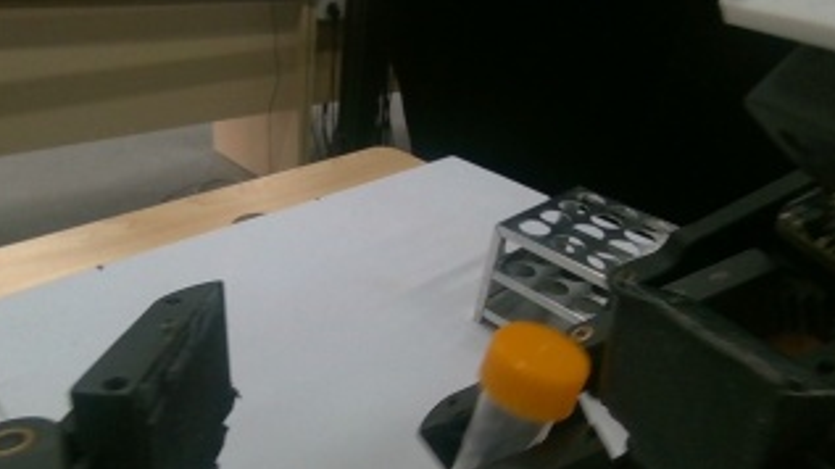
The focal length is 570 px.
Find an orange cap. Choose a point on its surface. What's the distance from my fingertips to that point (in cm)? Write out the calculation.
Where the fingertips would meet: at (406, 348), depth ≈ 11.4 cm
Orange cap: at (533, 375), depth ≈ 11.2 cm
Ahead = object depth - fingertip depth = 11.2 - 11.4 = -0.2 cm
Right of the fingertips ≈ 2.5 cm
Down from the fingertips ≈ 0.5 cm
Distance = √(ahead² + right² + down²) = √((-0.2)² + 2.5² + 0.5²) = 2.6 cm
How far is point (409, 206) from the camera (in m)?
0.520
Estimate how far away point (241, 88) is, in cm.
164.2
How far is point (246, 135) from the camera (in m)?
2.057
